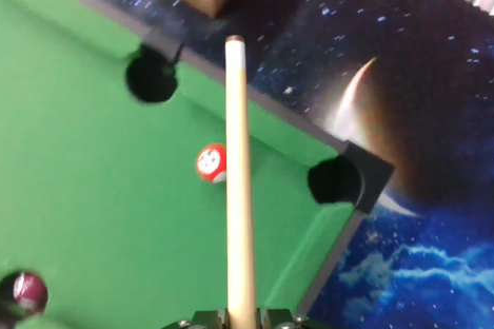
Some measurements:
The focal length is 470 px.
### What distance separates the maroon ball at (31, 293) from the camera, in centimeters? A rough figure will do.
approximately 32 cm

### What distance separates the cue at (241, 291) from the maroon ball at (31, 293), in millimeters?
approximately 218 mm

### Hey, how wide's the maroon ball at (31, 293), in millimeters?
approximately 22 mm

